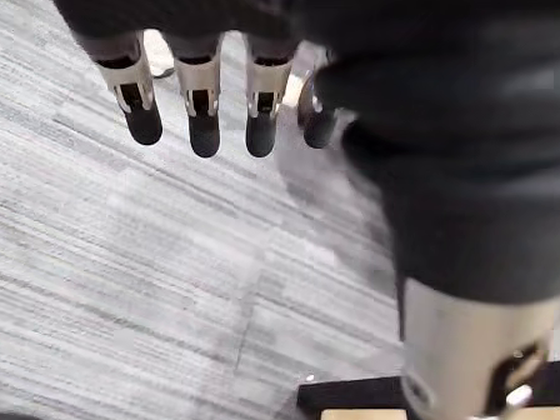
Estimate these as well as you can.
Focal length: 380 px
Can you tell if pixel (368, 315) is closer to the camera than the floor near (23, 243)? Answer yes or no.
no
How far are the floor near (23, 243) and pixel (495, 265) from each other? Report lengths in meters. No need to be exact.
0.65 meters
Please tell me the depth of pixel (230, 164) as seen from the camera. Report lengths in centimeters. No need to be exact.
81 centimeters
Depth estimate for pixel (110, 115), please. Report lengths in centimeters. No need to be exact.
72 centimeters
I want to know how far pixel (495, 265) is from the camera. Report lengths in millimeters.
71 millimeters
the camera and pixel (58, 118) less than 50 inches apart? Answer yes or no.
yes
